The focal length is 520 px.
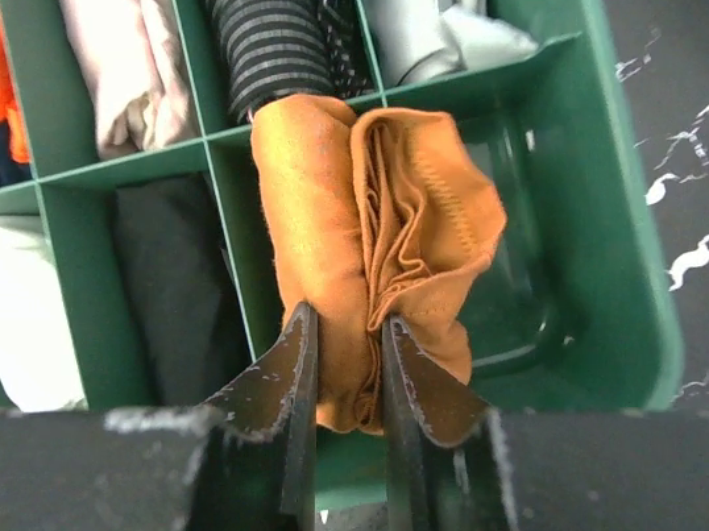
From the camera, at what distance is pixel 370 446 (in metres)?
0.184

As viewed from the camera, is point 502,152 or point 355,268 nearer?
point 355,268

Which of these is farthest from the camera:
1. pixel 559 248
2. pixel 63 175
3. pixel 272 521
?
pixel 559 248

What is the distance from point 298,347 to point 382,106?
0.309 feet

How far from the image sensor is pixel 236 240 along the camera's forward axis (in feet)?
0.576

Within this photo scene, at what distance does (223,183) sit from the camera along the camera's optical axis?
174 mm

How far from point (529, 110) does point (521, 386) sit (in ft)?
0.367

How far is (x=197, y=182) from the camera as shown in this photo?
200 mm

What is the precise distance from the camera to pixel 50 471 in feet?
0.106

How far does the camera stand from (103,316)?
0.610 feet

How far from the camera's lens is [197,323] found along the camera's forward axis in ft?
0.649

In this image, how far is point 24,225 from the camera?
0.656 feet

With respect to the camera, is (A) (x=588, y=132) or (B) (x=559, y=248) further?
(B) (x=559, y=248)

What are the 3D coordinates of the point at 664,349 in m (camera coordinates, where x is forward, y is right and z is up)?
(0.138, 0.084, -0.023)

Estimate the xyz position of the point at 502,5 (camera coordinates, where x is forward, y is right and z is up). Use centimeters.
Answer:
(19.4, 5.7, 10.0)

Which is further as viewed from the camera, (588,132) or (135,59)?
(135,59)

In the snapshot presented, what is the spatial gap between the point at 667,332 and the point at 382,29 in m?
0.133

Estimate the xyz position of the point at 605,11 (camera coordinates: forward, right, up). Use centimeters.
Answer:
(22.1, 11.0, 11.2)

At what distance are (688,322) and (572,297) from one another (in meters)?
0.071

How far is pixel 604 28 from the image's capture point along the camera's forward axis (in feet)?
0.460

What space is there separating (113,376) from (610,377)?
0.561 feet

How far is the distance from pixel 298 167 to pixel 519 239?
0.119 m

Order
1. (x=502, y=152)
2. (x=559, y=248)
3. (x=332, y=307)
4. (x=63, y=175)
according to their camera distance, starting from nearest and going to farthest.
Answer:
(x=332, y=307)
(x=63, y=175)
(x=559, y=248)
(x=502, y=152)
